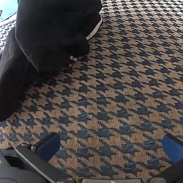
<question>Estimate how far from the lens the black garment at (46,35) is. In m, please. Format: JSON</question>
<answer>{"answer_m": 0.205}</answer>
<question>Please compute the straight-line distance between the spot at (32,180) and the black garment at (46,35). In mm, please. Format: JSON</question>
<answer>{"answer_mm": 192}</answer>
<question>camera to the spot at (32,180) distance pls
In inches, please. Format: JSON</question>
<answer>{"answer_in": 2.1}</answer>
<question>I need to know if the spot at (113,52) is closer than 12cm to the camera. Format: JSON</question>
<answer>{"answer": false}</answer>
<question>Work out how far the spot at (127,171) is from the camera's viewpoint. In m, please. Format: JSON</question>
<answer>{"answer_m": 0.145}</answer>
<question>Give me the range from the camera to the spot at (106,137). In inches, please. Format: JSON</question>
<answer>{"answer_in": 6.8}</answer>
